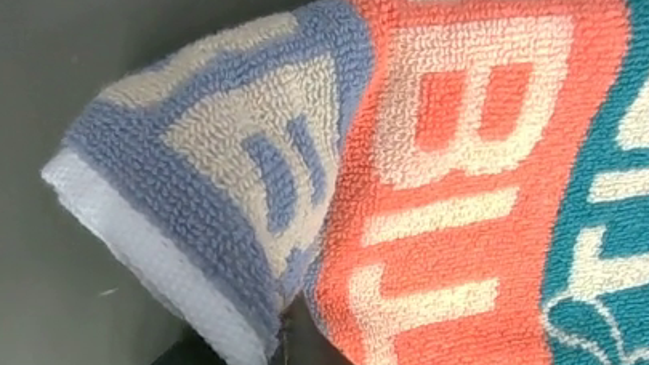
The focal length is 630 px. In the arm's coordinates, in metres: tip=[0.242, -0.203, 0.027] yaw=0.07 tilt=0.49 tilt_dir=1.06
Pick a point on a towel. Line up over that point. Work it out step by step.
Towel: pixel (494, 176)
Where the gripper would land: (243, 263)
Error right in the image ≈ 0.056 m
Error up in the image ≈ 0.025 m
Image right, in the arm's axes = (cos(yaw), sin(yaw)) = (cos(0.07), sin(0.07)) = (0.998, 0.070)
Image up, in the arm's axes = (-sin(yaw), cos(yaw)) = (-0.070, 0.998)
Move = error right × image right + error up × image up = 0.056 × (0.998, 0.070) + 0.025 × (-0.070, 0.998) = (0.054, 0.029) m
Target = tip + move = (0.242, -0.203) + (0.054, 0.029) = (0.296, -0.174) m
Length of the move = √(0.054² + 0.029²) = 0.061 m
Lined up to begin with (within 0.02 m)? 0.061 ≥ 0.02, so no
